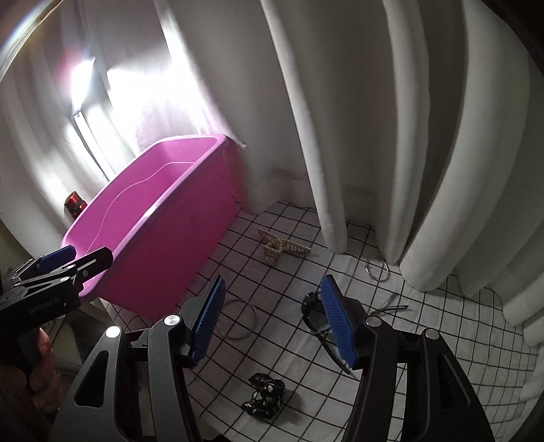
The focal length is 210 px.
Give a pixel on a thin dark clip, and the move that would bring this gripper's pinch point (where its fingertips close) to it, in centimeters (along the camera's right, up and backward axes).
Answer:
(391, 309), offset (19.1, -9.0, -15.3)

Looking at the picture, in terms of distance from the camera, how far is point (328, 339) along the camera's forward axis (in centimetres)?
27.7

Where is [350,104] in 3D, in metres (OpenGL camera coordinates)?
(0.107, 0.174, -0.235)

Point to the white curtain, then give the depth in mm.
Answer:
(340, 136), 282 mm

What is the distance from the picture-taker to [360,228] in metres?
0.393

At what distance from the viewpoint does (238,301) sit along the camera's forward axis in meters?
0.343

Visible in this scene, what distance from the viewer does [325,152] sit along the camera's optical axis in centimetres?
23.1

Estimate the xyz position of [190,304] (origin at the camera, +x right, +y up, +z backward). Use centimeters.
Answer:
(-3.8, -3.4, -8.9)

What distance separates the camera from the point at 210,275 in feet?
1.267

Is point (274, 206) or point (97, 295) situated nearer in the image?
point (97, 295)

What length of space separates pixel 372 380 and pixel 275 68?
0.365 meters

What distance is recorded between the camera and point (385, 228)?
11.67 inches

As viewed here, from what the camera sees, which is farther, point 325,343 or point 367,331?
point 325,343

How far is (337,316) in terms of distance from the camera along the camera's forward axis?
0.290 feet

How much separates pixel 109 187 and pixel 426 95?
1.817 ft

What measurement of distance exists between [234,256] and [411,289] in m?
0.336

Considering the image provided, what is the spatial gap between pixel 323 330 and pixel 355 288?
3.44 inches

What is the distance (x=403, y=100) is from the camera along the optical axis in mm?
142

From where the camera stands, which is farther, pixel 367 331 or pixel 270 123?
pixel 270 123
